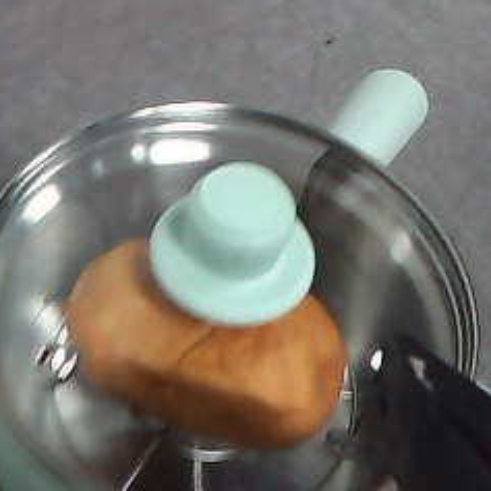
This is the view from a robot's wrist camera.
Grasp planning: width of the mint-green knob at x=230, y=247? 4 centimeters
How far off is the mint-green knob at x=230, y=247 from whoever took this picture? 27 centimeters
